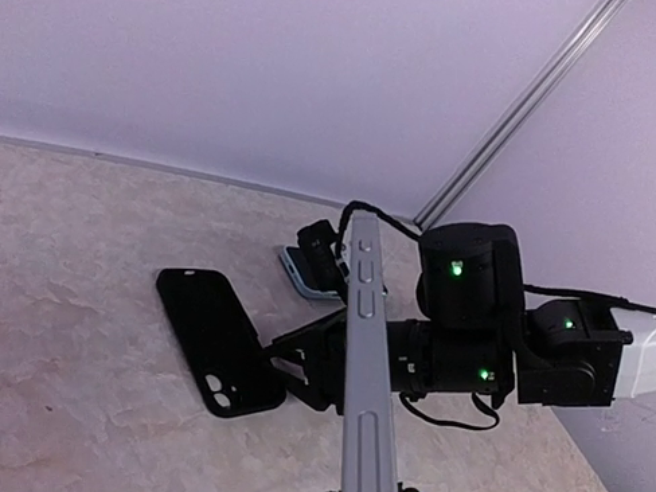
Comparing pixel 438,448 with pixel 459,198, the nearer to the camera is pixel 438,448.
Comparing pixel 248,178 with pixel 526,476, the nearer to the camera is pixel 526,476.
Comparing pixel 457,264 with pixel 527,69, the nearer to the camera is pixel 457,264.
